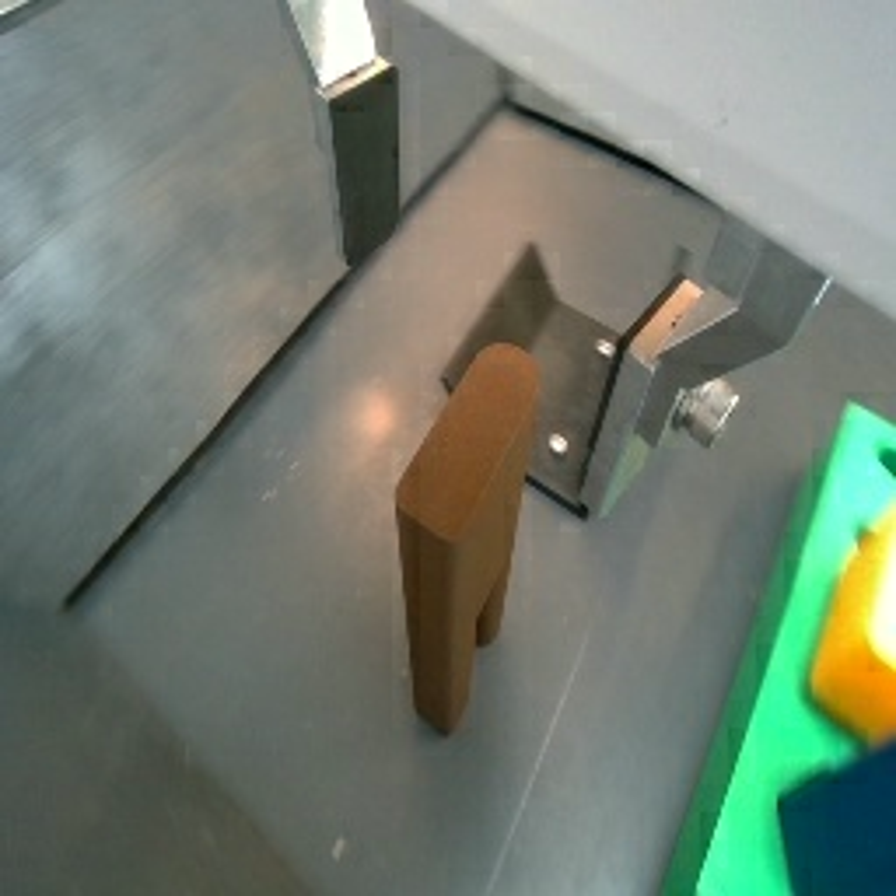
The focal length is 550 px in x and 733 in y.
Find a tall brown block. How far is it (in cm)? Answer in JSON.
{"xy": [460, 498], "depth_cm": 16.4}
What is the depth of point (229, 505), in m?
0.343
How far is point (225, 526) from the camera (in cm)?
33.5
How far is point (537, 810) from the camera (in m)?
0.264
